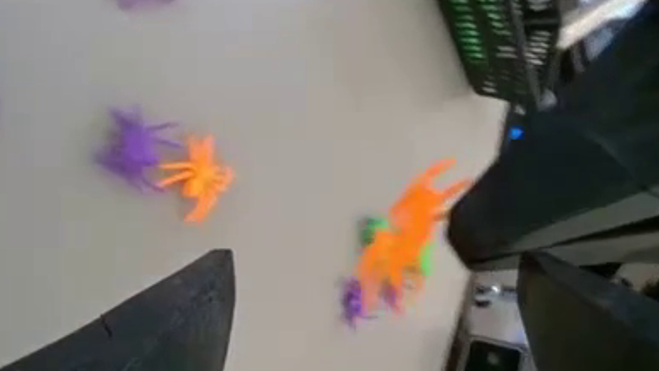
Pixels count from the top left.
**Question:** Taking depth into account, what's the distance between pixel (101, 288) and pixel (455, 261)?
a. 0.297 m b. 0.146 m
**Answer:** a

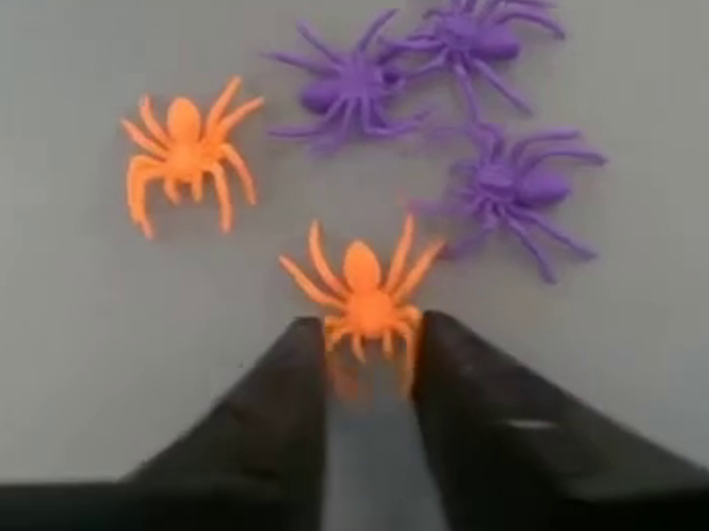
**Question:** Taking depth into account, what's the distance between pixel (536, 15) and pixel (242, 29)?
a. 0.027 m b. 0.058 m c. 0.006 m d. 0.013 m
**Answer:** b

